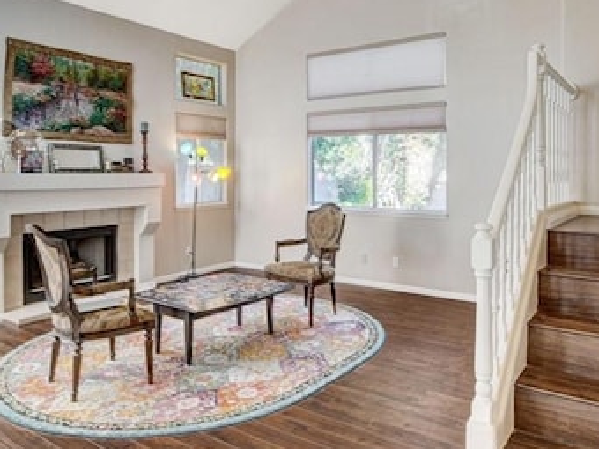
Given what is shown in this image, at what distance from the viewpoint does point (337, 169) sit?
6391mm

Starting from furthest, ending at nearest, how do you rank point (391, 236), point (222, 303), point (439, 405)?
point (391, 236) → point (222, 303) → point (439, 405)

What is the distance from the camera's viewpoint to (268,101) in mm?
6862

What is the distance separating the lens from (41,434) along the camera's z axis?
3084mm

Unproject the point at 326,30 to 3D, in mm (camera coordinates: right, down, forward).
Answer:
(334, -2357, 6226)

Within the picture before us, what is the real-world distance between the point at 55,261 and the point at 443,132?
153 inches

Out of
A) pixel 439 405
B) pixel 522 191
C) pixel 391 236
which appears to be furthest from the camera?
pixel 391 236

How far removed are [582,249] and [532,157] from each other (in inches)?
22.7

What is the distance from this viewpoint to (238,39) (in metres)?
6.89

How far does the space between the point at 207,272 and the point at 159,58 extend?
271 cm

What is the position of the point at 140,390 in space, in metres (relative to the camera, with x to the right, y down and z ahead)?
(-1.01, 1.04, 3.55)

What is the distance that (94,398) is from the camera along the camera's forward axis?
3.46 meters

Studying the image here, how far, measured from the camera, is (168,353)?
13.7 ft

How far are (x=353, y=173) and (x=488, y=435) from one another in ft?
13.7

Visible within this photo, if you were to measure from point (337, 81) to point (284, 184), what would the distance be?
1469mm

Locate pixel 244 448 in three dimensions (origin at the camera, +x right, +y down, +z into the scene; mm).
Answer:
(-286, 1150, 2927)

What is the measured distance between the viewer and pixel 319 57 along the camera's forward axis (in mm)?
6350

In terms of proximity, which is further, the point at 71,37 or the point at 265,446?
the point at 71,37

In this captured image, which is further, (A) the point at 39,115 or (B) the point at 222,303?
(A) the point at 39,115

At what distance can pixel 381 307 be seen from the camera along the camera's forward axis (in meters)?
5.34

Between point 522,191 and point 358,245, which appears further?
point 358,245

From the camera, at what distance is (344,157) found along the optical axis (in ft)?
20.7

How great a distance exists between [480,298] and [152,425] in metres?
1.95
